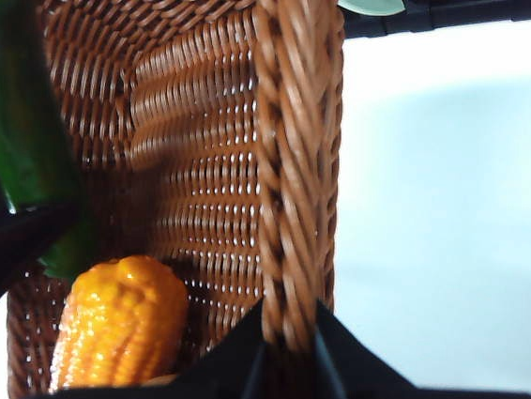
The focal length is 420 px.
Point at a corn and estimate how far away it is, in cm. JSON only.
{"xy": [120, 324], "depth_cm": 17.7}
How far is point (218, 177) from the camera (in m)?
0.202
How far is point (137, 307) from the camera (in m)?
0.182
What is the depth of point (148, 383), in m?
0.183
